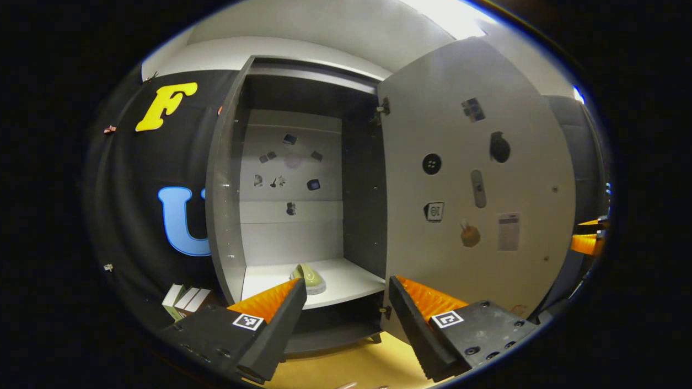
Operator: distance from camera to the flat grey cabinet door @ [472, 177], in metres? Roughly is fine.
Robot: It's 0.21 m away.
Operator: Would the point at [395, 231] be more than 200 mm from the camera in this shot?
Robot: yep
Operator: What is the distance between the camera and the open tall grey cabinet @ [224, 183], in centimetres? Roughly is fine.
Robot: Maybe 29 cm.
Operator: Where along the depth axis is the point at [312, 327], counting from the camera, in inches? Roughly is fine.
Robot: About 14 in from the camera.
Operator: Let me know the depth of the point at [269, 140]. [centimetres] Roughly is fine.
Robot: Roughly 54 cm.
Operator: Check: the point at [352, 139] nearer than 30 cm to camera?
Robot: nope
